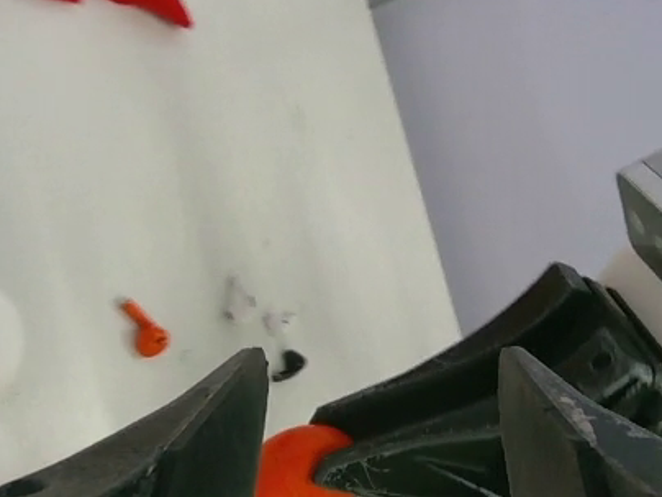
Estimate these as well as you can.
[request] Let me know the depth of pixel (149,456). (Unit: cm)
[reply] Around 8.6 centimetres.
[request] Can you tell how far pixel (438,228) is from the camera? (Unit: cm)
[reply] Around 86.9 centimetres.
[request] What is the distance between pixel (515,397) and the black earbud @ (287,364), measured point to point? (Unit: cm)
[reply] Around 32.3 centimetres.
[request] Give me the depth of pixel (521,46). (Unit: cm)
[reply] Around 80.1 centimetres.
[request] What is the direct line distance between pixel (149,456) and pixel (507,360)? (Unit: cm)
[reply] Around 7.7 centimetres.
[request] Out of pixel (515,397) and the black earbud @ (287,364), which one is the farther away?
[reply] The black earbud @ (287,364).
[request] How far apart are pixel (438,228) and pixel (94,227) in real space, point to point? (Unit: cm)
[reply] Around 60.5 centimetres.
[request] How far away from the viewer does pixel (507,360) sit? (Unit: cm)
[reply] Around 13.3 centimetres.
